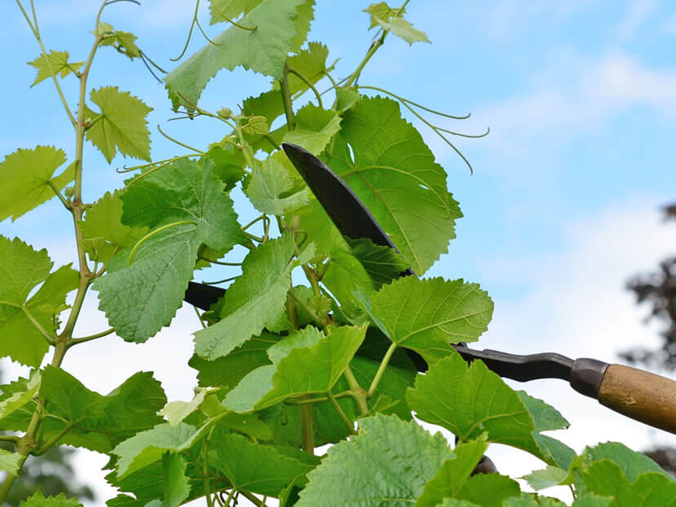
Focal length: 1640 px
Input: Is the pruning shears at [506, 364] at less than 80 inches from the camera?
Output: yes
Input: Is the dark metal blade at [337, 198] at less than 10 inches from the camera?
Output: no
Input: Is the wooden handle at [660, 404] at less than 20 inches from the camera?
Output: no
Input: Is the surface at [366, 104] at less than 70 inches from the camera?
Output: yes
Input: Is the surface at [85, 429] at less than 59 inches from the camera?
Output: yes
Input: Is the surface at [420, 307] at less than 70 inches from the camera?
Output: yes
